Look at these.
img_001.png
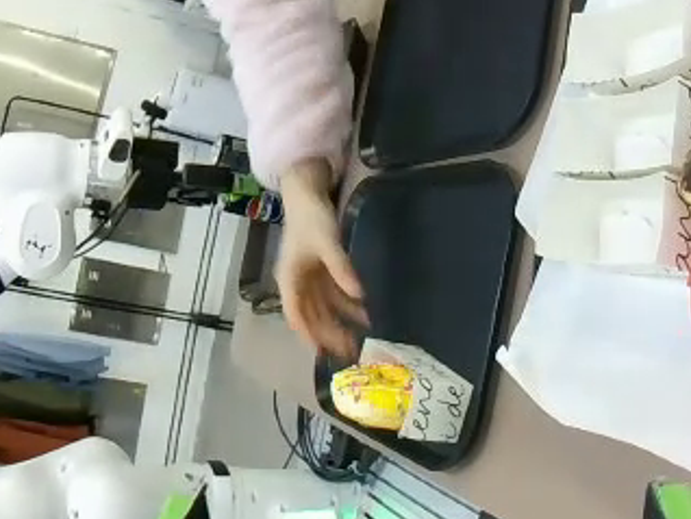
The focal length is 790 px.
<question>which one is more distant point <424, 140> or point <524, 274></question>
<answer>point <424, 140></answer>
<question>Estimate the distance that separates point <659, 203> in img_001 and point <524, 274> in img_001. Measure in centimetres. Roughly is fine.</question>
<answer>19 cm</answer>
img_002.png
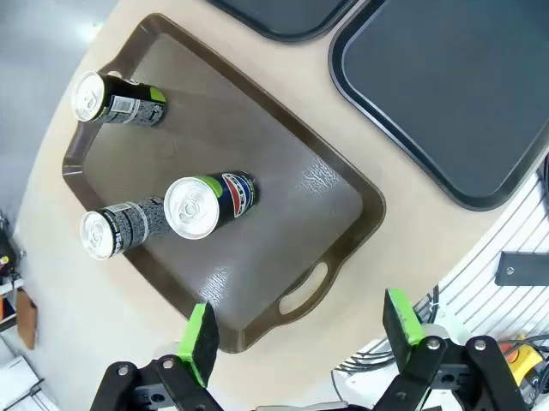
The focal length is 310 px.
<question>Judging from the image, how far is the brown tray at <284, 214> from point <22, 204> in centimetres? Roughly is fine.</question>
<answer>53 cm</answer>
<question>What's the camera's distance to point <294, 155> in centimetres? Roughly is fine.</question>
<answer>34 cm</answer>
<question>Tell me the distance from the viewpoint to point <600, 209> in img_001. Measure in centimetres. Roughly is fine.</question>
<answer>42 cm</answer>
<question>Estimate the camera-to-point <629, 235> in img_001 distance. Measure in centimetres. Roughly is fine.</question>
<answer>39 cm</answer>
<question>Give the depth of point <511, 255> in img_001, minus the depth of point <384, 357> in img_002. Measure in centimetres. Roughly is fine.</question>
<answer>8 cm</answer>
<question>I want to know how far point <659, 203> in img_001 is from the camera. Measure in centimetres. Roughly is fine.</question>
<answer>37 cm</answer>
